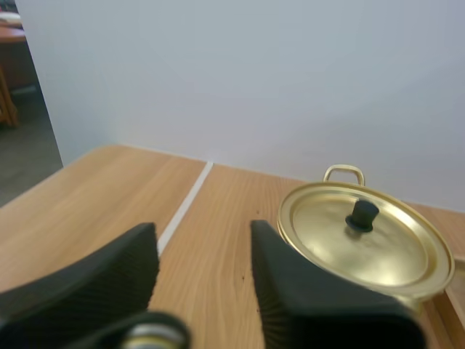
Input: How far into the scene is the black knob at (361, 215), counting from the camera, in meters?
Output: approximately 0.278 meters
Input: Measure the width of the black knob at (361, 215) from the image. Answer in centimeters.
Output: approximately 2.2 centimeters
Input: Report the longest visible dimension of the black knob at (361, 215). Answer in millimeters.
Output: approximately 33 millimeters
